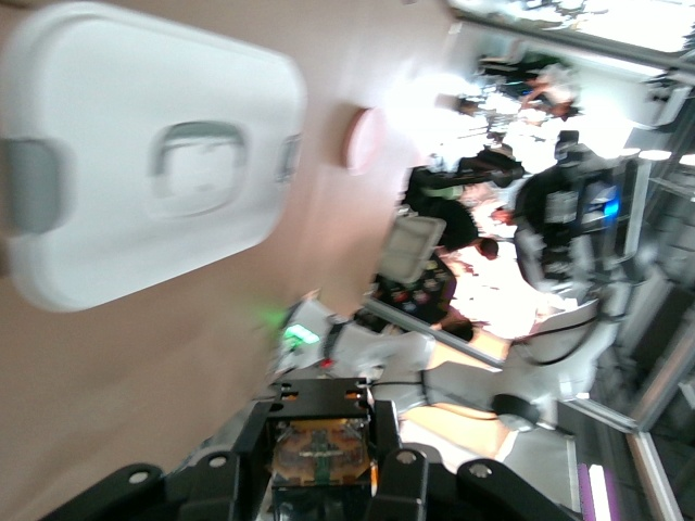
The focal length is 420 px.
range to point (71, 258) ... 32.3 centimeters
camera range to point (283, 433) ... 13.5 centimeters
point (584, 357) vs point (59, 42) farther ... Point (584, 357)
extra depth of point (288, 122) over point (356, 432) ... 38.1 centimeters
